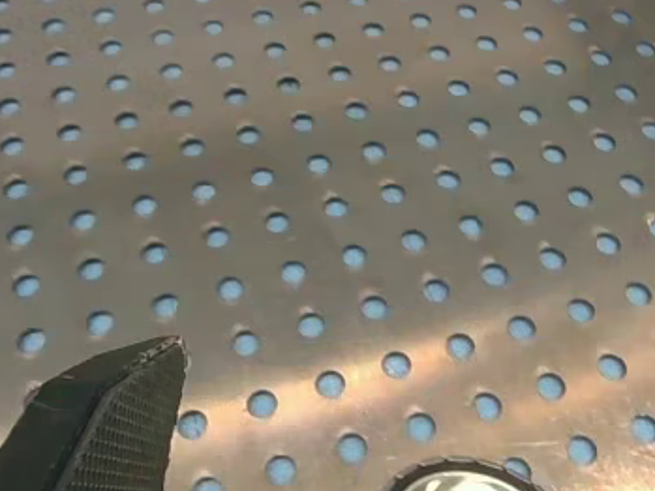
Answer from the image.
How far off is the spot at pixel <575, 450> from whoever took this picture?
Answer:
It's about 16.7 centimeters away.
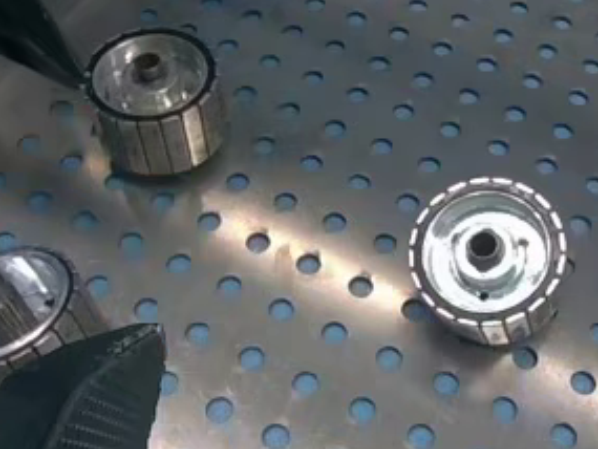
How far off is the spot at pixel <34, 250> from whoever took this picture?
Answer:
It's about 20.9 centimeters away.
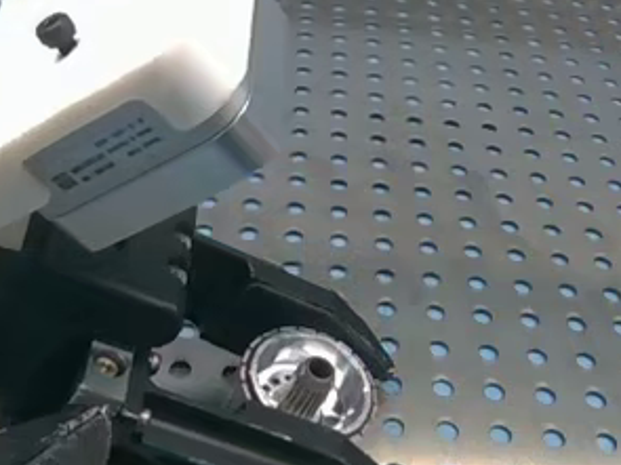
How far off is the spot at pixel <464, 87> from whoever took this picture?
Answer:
It's about 37.1 centimeters away.
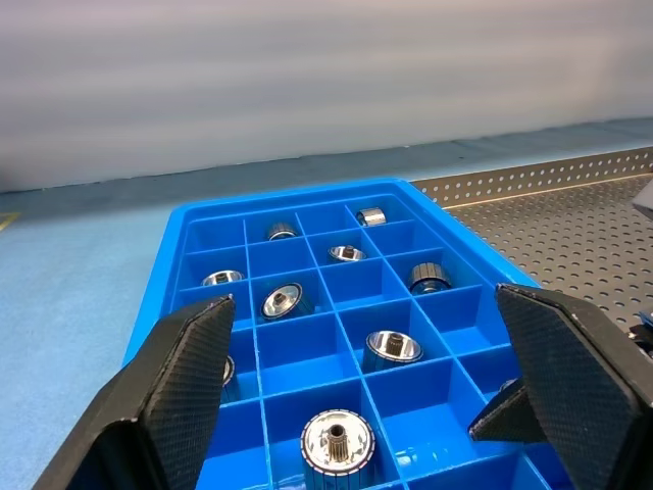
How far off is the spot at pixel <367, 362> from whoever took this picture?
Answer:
It's about 23.0 centimeters away.
